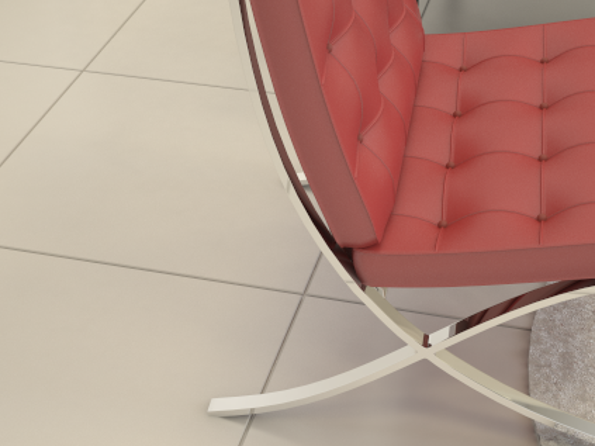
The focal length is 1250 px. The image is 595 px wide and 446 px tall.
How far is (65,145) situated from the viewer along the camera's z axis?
2560 millimetres

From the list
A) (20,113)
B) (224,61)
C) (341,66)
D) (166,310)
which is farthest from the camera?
(224,61)

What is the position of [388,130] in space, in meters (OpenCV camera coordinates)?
(0.13, -0.13, 1.76)

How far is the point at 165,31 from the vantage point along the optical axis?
3016mm

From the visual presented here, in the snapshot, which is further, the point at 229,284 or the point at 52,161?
the point at 52,161

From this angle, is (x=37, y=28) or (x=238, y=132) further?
(x=37, y=28)

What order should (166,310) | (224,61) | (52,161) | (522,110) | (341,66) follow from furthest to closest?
(224,61), (52,161), (166,310), (522,110), (341,66)

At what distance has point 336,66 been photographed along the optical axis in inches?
64.0

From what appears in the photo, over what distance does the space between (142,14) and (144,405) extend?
1452 millimetres

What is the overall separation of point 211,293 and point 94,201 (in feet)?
1.24

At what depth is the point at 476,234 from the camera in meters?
1.68

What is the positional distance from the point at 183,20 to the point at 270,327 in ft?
4.06

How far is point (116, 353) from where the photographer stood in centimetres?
200

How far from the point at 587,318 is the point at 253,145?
813mm

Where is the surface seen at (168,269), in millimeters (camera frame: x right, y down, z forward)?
(-229, 82, 2196)

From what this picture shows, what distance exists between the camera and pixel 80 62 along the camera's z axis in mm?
2878

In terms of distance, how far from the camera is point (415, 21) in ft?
6.86

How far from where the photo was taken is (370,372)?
1784mm

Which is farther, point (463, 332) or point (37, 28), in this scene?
point (37, 28)

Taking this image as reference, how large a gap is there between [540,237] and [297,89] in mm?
378

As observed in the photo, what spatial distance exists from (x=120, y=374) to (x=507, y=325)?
0.64 metres

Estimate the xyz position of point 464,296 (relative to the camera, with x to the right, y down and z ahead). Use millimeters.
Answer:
(285, 125, 2131)

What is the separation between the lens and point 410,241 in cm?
169
